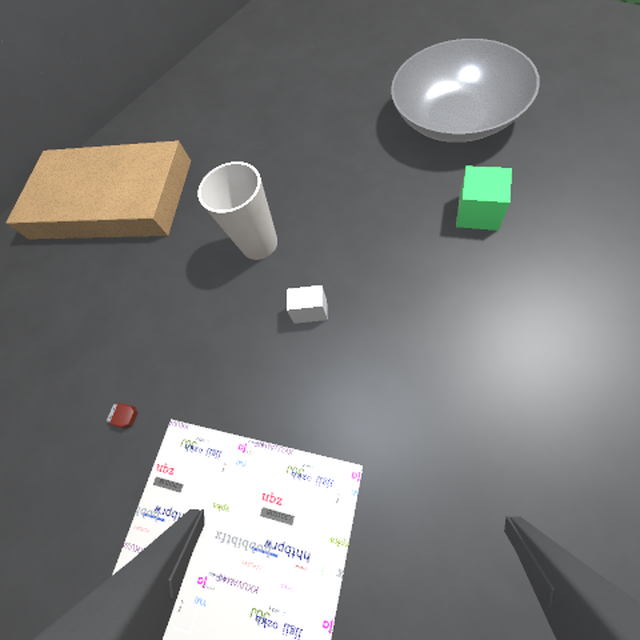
The block seen at (484, 198) sits 374 mm from the gripper's fingertips.
Expressed in the hand's own frame, the displacement to the sheet of paper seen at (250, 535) is 82 mm to the left, 172 mm down and 185 mm forward.
In its own frame, the gripper should go toward the block seen at (307, 304) by 32 mm to the left and 27 mm up.
Relative to the gripper, the cup is on the left.
The gripper's vertical error to the cup, expressed in its own frame, is 115 mm up.
The straight-line distance between the gripper tips and the plug is 358 mm.
